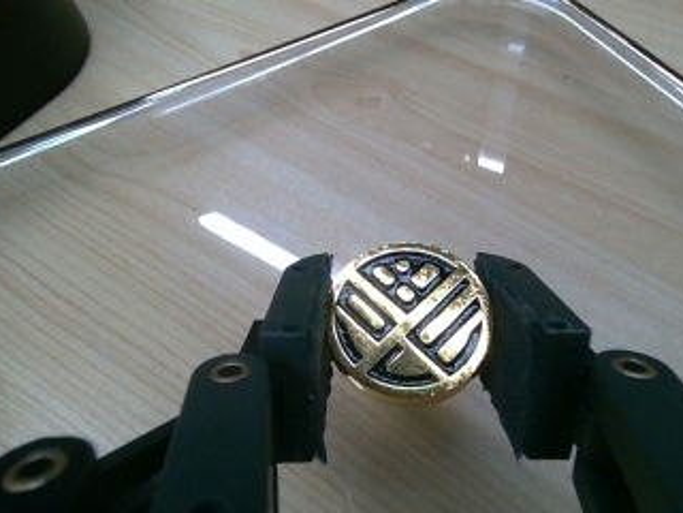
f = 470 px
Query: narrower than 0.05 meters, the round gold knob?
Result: yes
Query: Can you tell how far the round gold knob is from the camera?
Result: 0.078 meters
